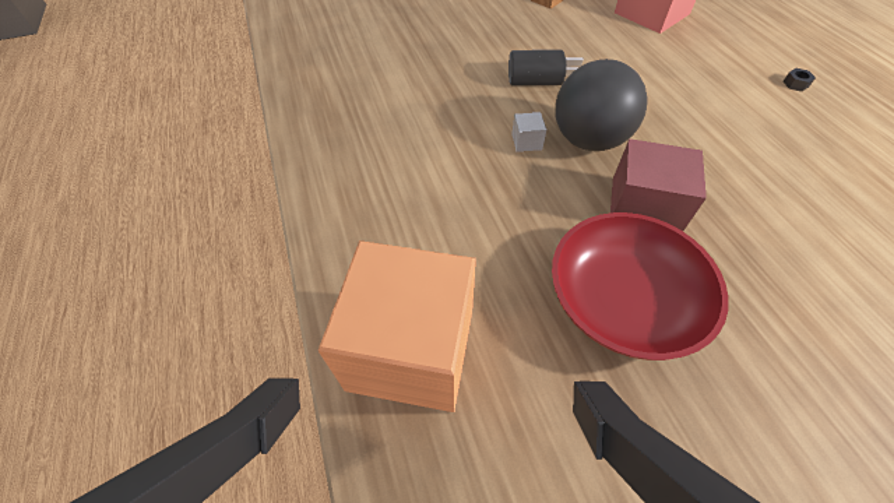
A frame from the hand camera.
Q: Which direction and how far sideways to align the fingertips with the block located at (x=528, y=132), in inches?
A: 2.1 inches right
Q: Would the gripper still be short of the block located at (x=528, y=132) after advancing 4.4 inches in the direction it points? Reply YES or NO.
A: YES
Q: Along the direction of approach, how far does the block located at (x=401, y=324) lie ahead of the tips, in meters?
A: 0.015 meters
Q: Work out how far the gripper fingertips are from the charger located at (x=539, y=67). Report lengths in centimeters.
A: 26.5 centimeters
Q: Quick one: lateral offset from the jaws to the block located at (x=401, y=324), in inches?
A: 0.6 inches left
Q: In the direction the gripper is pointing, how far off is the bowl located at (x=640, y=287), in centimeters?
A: 8.5 centimeters
